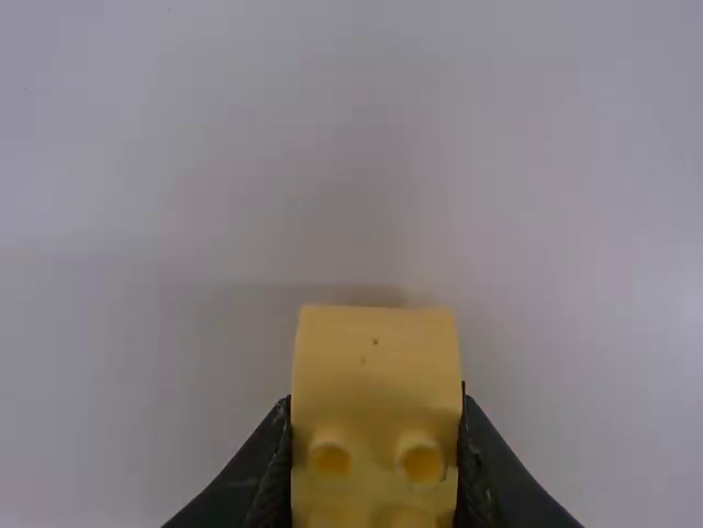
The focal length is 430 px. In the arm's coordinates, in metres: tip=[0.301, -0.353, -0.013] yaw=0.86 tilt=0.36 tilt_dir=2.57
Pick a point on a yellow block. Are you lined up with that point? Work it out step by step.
Yellow block: at (376, 378)
Where the gripper would land: (363, 424)
Error right in the picture ≈ 0.003 m
Error up in the picture ≈ 0.015 m
Picture right, in the arm's axes = (cos(yaw), sin(yaw)) = (cos(0.86), sin(0.86)) = (0.652, 0.758)
Picture up, in the arm's axes = (-sin(yaw), cos(yaw)) = (-0.758, 0.652)
Move = error right × picture right + error up × picture up = 0.003 × (0.652, 0.758) + 0.015 × (-0.758, 0.652) = (-0.009, 0.012) m
New position = tip + move = (0.301, -0.353) + (-0.009, 0.012) = (0.292, -0.341) m
Distance to move = √((-0.009)² + 0.012²) = 0.015 m
Lined up (within 0.02 m)? 0.015 < 0.02, so yes
